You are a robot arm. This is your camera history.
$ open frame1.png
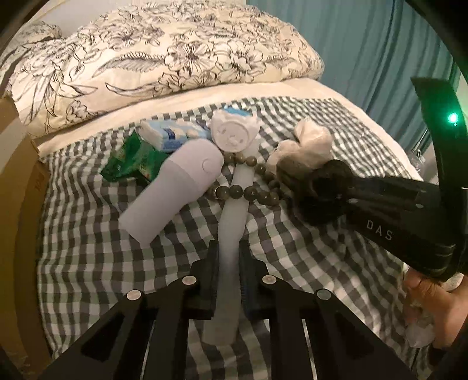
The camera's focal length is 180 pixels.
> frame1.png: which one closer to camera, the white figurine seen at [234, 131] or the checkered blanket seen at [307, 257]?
The checkered blanket.
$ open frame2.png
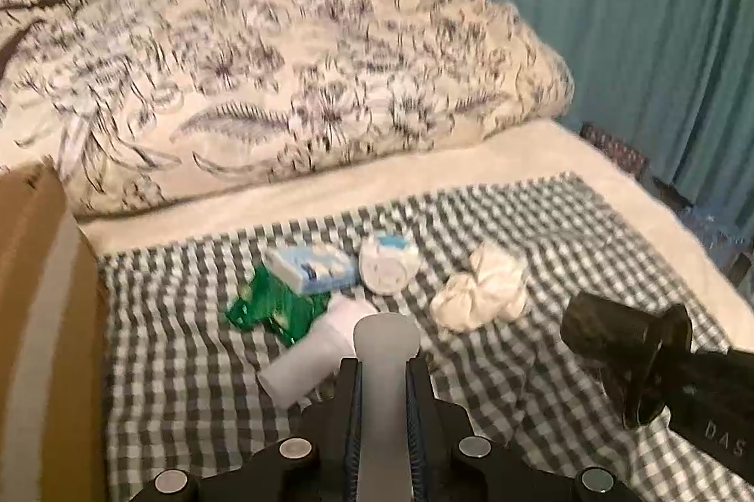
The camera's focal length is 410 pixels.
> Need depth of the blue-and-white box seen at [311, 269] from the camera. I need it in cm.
32.2 centimeters.
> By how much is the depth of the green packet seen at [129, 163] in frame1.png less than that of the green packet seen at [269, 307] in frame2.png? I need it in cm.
15.8 centimeters.
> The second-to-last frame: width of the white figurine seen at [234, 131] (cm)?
5.1 centimeters.
